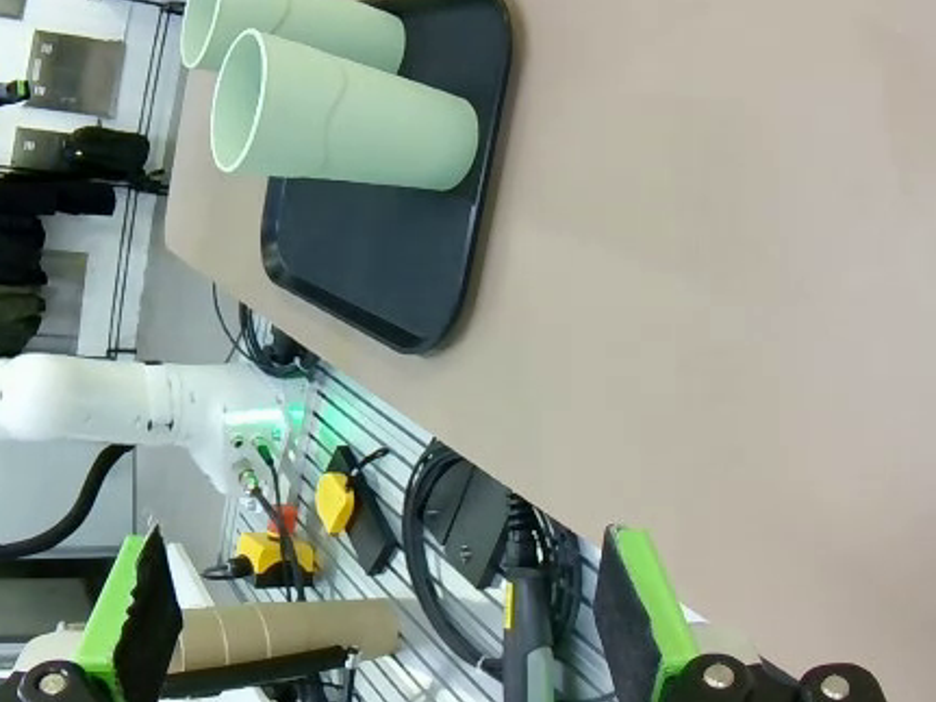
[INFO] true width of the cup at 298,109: 7.2 centimetres
